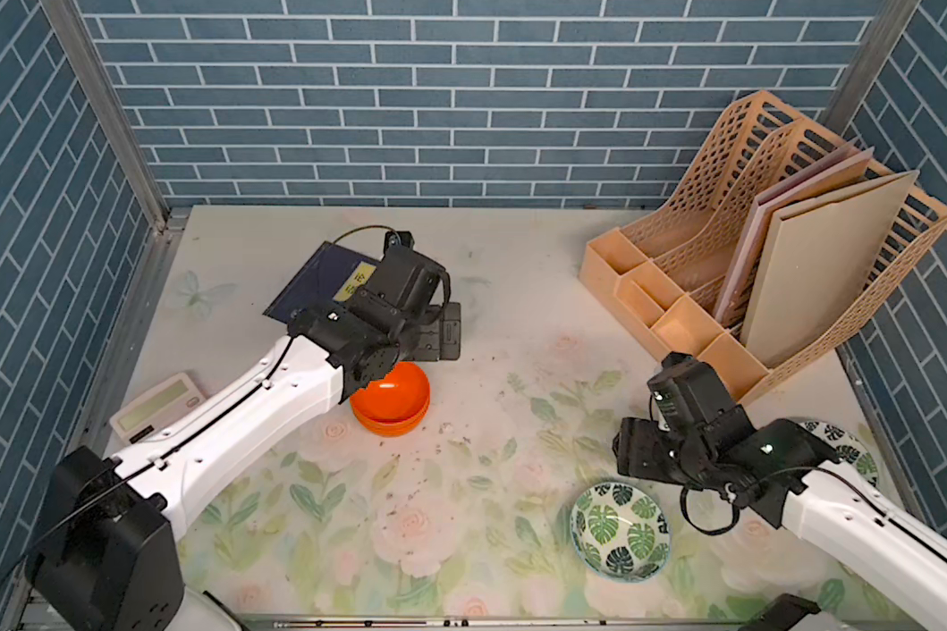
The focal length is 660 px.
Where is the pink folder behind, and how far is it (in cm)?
(733, 298), 93.9 cm
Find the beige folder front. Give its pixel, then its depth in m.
(823, 252), 1.037 m
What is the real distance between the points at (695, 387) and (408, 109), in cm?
67.7
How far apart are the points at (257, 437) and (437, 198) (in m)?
0.813
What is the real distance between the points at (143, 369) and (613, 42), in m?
0.883
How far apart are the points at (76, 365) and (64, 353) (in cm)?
4.0
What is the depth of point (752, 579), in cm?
83.0
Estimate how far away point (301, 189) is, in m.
1.241
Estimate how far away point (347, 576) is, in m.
0.823
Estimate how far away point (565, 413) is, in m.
0.972
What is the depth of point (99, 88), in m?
1.037
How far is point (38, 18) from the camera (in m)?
0.919
